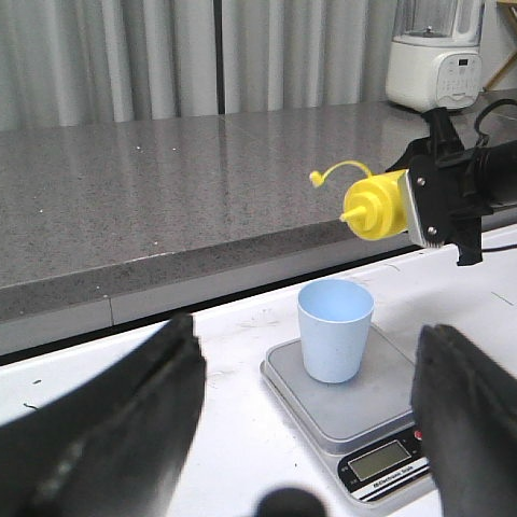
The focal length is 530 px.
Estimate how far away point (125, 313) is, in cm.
64.6
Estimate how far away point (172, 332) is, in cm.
9.9
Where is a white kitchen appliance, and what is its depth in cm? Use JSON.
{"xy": [434, 65], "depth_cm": 126.9}
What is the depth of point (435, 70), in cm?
127.0
